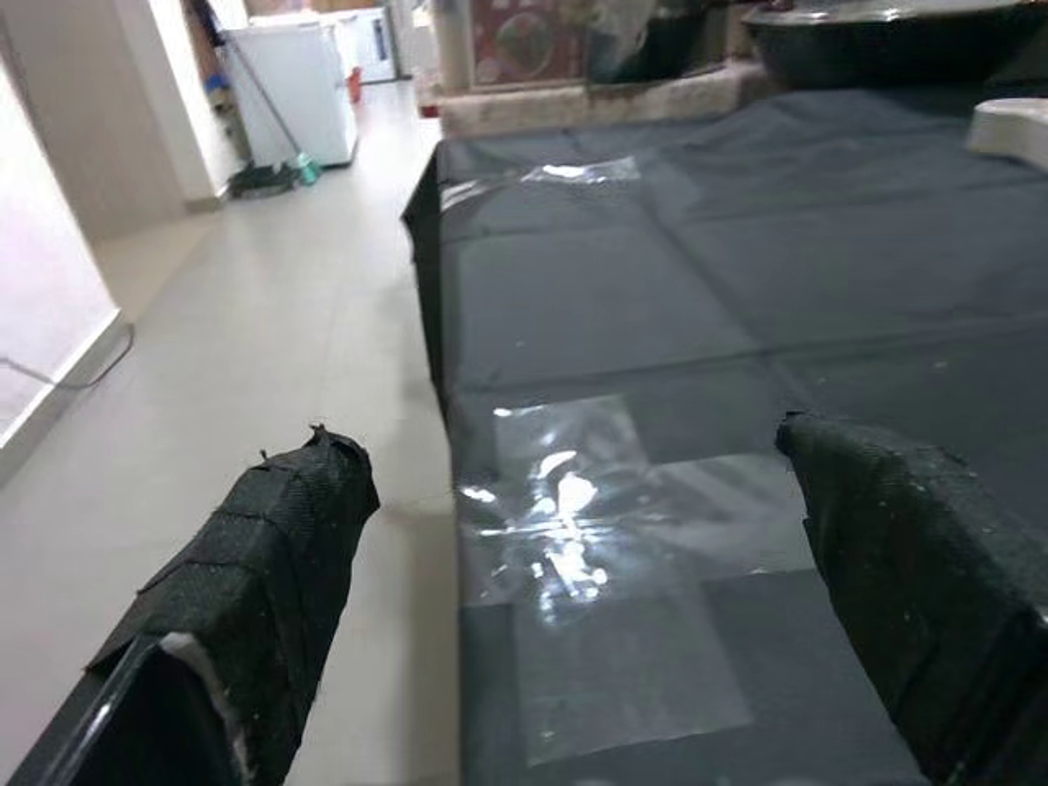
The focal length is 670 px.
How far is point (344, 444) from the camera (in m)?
0.096
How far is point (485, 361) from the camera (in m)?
0.332
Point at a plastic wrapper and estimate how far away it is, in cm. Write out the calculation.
Location: (619, 171)
Edge pixels: (440, 195), (636, 165)
Apparent size = √((636 − 440)² + (195 − 165)²) = 198 px
True size ≈ 17.7 cm
Depth = focal length × true size ÷ apparent size = 670 × 17.7 ÷ 198 = 59.9 cm
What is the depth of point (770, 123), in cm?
70.9
